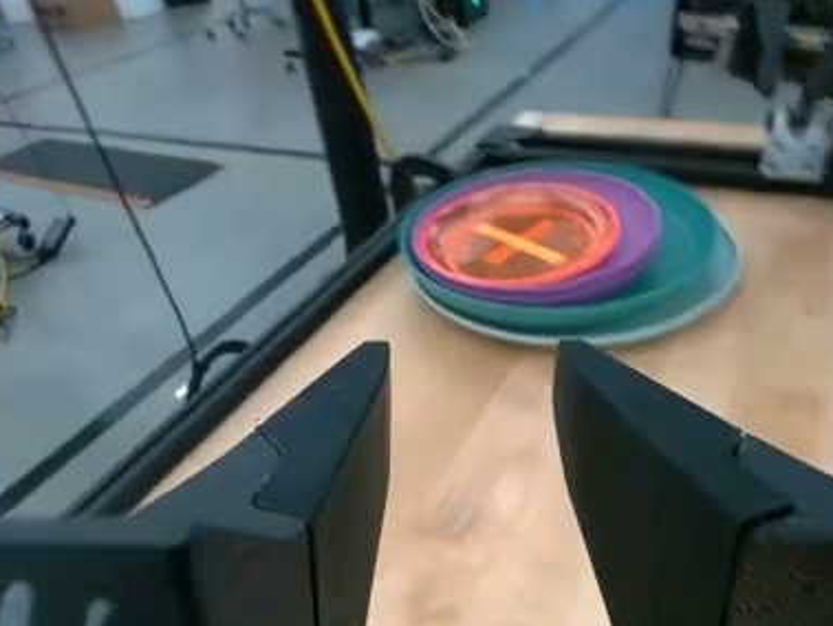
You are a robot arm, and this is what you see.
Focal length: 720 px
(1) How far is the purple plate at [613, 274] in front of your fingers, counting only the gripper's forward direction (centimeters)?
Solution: Roughly 37.4cm ahead of the tips.
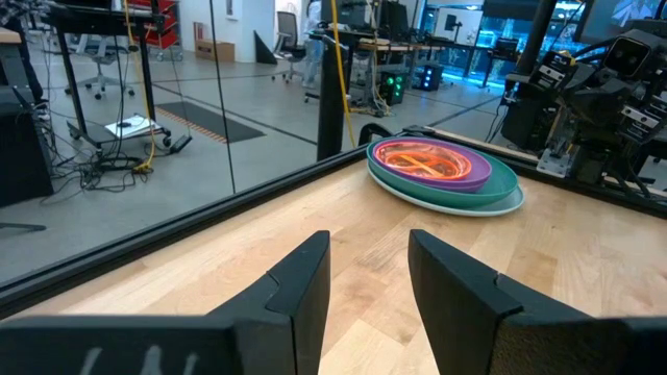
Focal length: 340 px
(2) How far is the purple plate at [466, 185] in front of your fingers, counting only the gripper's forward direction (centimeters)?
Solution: Roughly 37.1cm ahead of the tips.
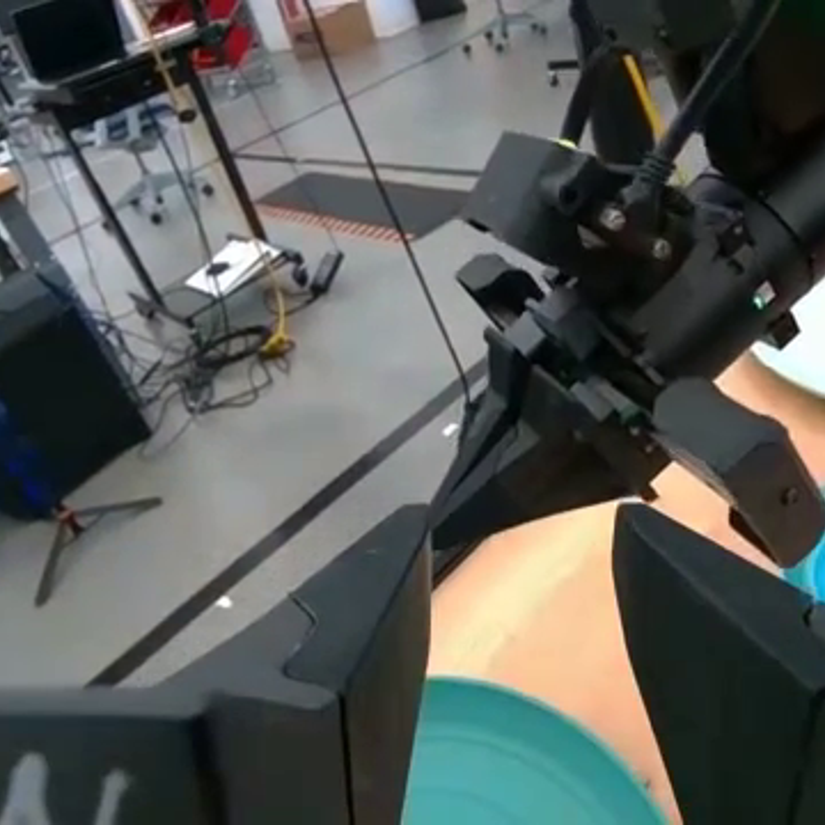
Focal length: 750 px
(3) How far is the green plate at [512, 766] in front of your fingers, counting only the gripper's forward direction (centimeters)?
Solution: Roughly 17.2cm ahead of the tips.
